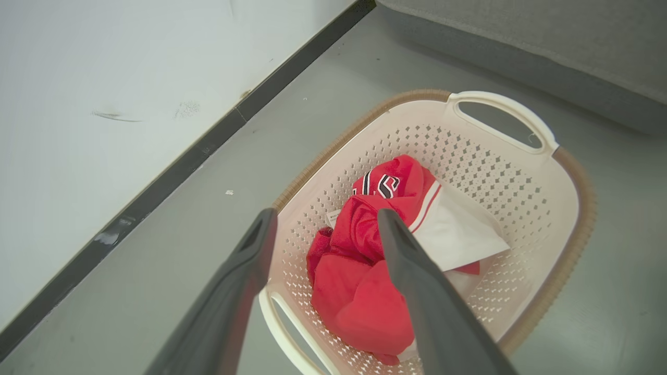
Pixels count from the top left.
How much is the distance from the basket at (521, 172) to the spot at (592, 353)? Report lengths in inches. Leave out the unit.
8.9
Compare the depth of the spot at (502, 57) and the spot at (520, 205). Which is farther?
spot at (502, 57)
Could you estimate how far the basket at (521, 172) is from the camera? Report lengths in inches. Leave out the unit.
10.2
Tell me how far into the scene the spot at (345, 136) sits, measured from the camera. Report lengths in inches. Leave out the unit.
11.3
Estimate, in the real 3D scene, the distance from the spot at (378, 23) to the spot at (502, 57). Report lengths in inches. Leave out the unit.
14.4
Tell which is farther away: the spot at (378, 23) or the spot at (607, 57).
spot at (378, 23)
